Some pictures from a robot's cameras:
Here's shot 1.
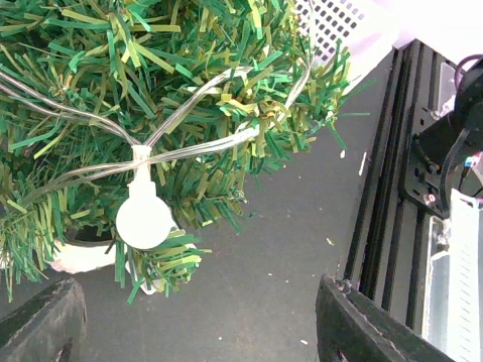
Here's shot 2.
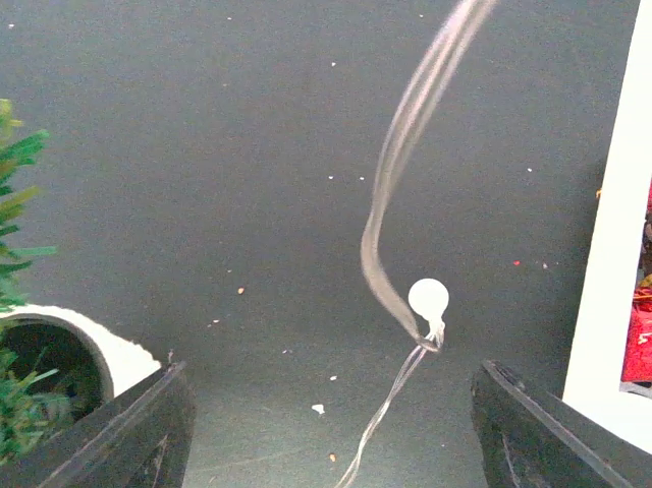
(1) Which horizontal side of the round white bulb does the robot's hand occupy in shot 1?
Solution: right
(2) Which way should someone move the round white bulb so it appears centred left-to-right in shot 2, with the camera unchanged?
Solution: left
